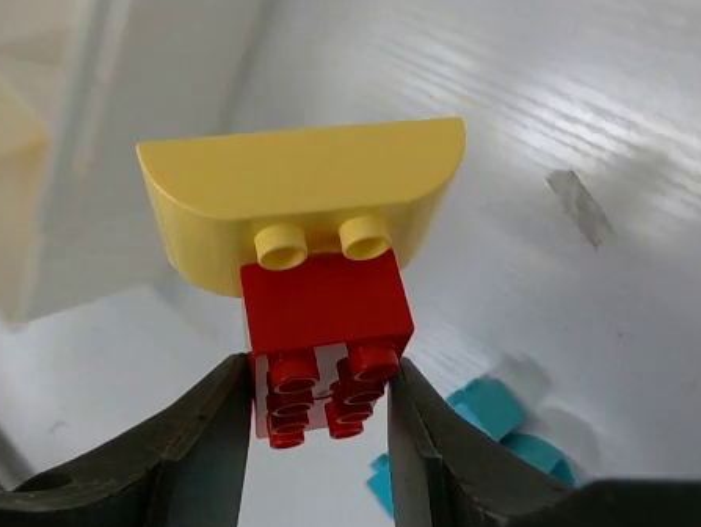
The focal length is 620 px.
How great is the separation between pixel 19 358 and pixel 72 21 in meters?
0.279

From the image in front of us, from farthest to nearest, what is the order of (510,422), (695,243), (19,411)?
1. (19,411)
2. (510,422)
3. (695,243)

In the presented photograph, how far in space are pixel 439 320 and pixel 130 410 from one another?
0.248 meters

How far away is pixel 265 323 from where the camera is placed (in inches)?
4.49

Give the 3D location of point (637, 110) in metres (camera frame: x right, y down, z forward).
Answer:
(0.095, -0.051, 0.207)

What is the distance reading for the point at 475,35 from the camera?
236 mm

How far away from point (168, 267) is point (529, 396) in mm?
216

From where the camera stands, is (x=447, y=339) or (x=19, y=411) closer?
(x=447, y=339)

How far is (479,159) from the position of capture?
0.791ft

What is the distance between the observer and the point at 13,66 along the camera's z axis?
13.32 inches

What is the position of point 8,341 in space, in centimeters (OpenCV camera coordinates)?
(-28.3, 6.4, 50.0)

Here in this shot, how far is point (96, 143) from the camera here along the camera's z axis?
0.856ft

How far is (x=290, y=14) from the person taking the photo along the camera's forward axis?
0.287 m

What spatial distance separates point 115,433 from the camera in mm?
422

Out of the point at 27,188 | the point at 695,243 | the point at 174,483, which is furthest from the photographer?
the point at 27,188

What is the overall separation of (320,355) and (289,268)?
0.018 m

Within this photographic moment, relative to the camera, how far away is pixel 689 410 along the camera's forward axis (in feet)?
0.680

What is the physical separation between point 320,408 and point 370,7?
0.185m

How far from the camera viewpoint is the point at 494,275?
243mm

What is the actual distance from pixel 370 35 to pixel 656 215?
0.445ft

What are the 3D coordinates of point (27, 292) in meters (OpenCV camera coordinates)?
(-0.150, 0.014, 0.282)

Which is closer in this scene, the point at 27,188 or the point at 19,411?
the point at 27,188

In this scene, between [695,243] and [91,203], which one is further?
[91,203]
